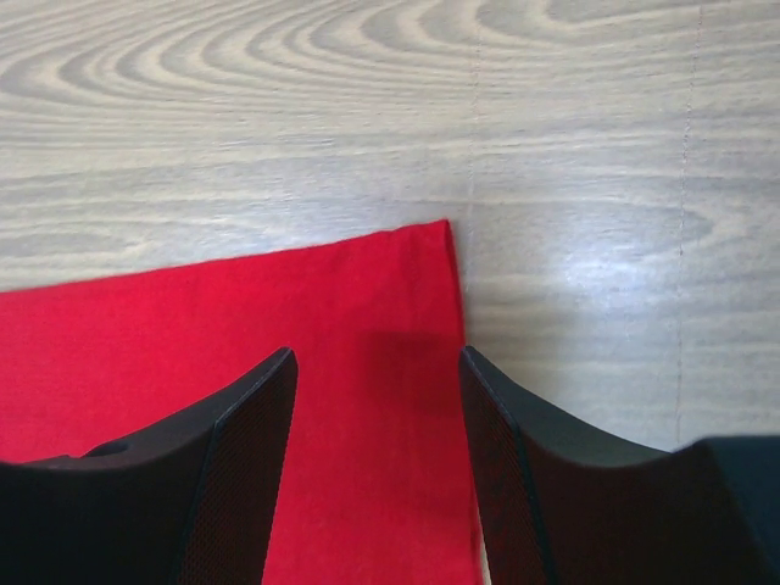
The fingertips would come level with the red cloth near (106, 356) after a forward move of 3.3cm.
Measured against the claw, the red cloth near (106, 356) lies left.
